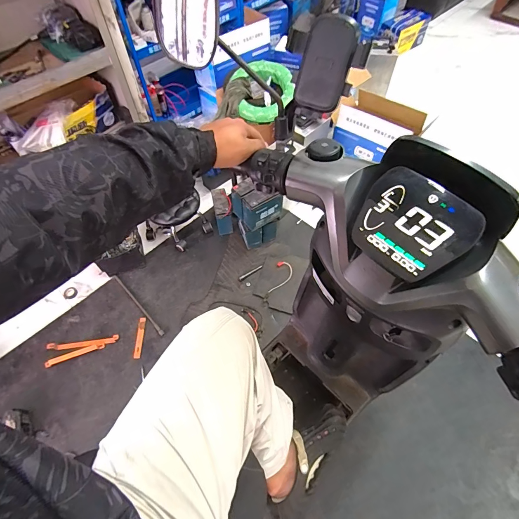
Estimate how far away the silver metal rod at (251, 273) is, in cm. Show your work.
Opposite edges: (238, 280), (263, 265)
Physical size parallel to the image plane: about 14.0 cm
Size in the image = sqrt((263 - 238)^2 + (280 - 265)^2) = 29 px
Focal length: about 330 px
Depth = focal length * physical size / size in the image = 330 * 14.0 / 29 = 159.3 cm
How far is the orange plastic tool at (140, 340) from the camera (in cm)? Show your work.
Opposite edges: (143, 317), (136, 359)
Physical size parallel to the image plane: about 18.4 cm
Size in the image = sqrt((143 - 136)^2 + (359 - 317)^2) = 43 px
Depth = focal length * physical size / size in the image = 330 * 18.4 / 43 = 141.2 cm
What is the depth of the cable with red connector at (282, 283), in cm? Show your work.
Opposite edges: (280, 261), (266, 300)
Physical size parallel to the image plane: about 19.3 cm
Size in the image = sqrt((280 - 266)^2 + (300 - 261)^2) = 41 px
Depth = focal length * physical size / size in the image = 330 * 19.3 / 41 = 155.3 cm
